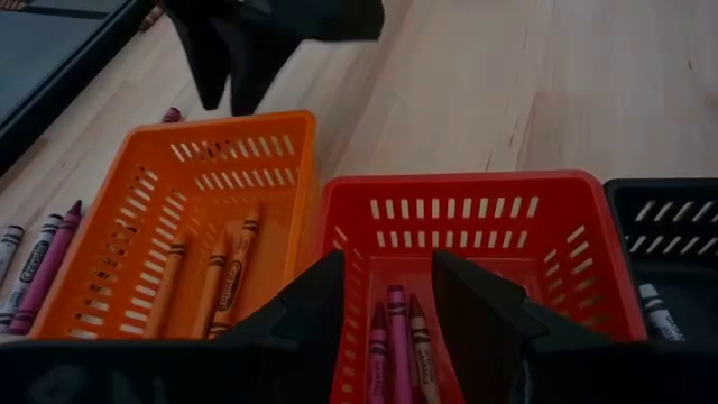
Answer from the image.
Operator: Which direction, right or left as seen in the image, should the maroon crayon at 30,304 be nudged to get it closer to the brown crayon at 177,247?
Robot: right
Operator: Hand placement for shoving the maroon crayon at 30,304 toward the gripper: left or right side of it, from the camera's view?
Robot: left
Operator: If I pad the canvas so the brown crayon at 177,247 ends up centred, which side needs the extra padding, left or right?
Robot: left
